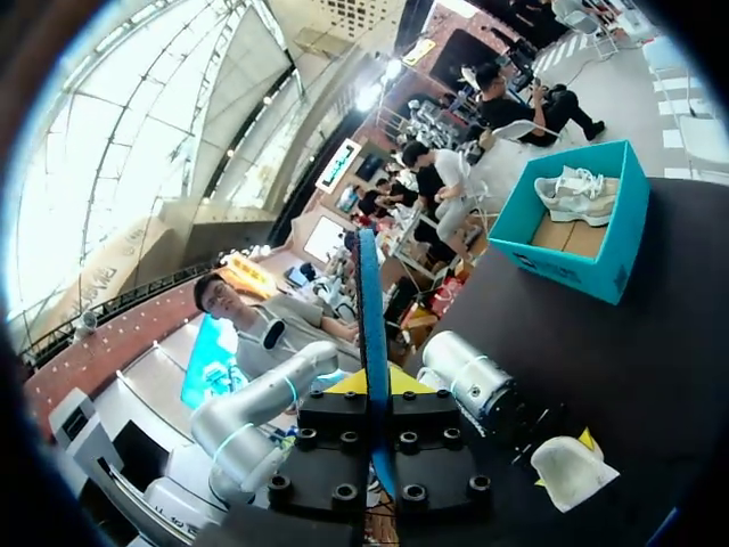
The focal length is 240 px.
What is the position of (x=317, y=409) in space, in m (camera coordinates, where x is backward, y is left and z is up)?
(-0.074, 0.023, -0.046)

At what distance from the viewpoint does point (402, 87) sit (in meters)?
4.959

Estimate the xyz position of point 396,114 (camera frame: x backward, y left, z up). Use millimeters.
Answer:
(-5644, -451, 4722)

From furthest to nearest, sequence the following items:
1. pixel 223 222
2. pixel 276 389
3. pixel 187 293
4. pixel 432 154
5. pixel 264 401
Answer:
pixel 223 222
pixel 187 293
pixel 432 154
pixel 276 389
pixel 264 401

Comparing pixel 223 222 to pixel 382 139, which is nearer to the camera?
pixel 223 222

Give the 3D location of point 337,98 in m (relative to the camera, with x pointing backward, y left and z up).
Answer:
(-5.367, 1.248, 5.228)

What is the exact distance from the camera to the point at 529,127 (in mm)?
1113

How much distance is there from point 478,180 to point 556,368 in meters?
2.122

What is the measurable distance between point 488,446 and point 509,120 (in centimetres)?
180.8

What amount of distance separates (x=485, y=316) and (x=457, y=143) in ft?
14.538

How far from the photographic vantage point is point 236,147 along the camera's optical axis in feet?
14.508

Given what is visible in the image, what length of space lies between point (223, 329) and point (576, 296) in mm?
1775

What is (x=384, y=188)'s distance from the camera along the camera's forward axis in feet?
13.320

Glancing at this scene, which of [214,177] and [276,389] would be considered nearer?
[276,389]

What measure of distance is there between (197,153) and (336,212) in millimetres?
4734

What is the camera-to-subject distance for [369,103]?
5.691m

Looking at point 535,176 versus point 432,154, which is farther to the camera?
point 432,154

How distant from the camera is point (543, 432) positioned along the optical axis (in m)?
0.249

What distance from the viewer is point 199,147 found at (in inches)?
133.82

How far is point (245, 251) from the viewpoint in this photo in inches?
257.57

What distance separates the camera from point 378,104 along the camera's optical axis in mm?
5616

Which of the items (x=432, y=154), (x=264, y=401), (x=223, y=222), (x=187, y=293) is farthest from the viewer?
(x=223, y=222)

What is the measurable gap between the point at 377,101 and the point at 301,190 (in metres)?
3.779
